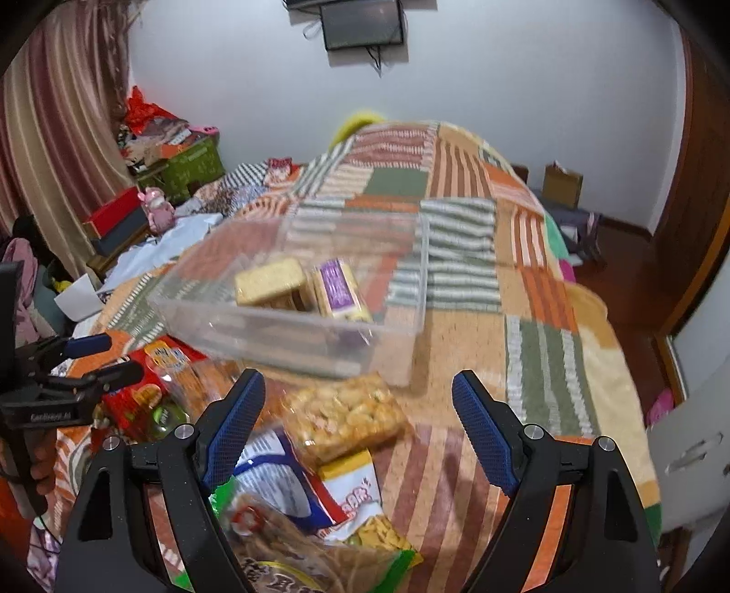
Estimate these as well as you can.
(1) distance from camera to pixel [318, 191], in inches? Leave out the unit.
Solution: 19.6
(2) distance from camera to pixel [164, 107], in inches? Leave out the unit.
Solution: 51.1
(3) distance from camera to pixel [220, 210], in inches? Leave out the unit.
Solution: 38.6
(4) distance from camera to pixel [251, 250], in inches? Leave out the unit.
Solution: 14.9
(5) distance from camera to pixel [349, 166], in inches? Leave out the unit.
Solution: 21.0
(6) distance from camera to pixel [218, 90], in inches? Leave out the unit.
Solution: 48.6
